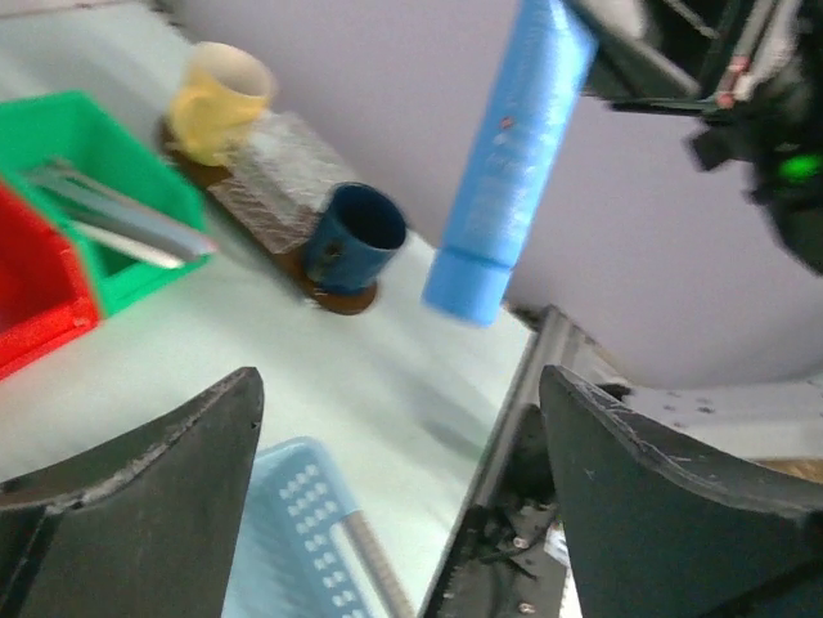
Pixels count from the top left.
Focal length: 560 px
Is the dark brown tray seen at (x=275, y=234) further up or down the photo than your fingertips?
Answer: up
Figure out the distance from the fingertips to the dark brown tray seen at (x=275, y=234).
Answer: around 0.450 m
